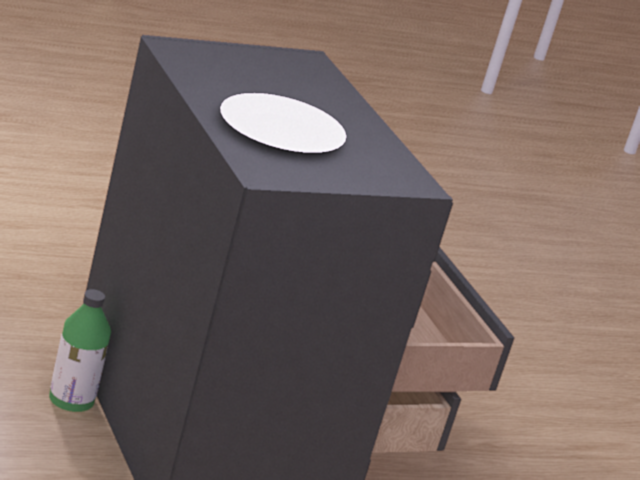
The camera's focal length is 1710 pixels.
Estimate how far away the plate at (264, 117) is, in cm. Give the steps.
True size ≈ 16.8 cm
Edge pixels: (221, 107), (344, 138)
Size in the image = √((344 - 221)² + (138 - 107)²) = 127 px
Distance = focal length · true size / size in the image = 1710 · 16.8 / 127 = 226.2 cm
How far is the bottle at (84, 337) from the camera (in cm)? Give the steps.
True size ≈ 19.0 cm
Edge pixels: (69, 410), (95, 290)
Size in the image = √((95 - 69)² + (410 - 290)²) = 123 px
Distance = focal length · true size / size in the image = 1710 · 19.0 / 123 = 264.1 cm
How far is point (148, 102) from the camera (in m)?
2.409
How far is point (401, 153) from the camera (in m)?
2.308
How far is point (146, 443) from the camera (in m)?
2.371
